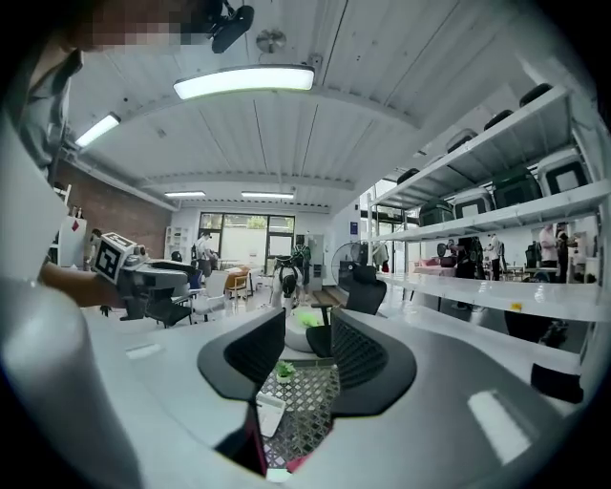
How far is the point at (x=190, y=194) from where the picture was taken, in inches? Somewhere near 113.3 in.
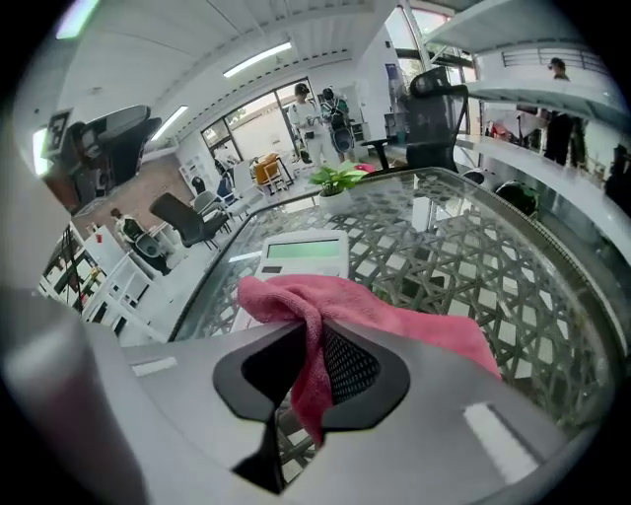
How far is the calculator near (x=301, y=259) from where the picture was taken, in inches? Somewhere near 6.7 in.
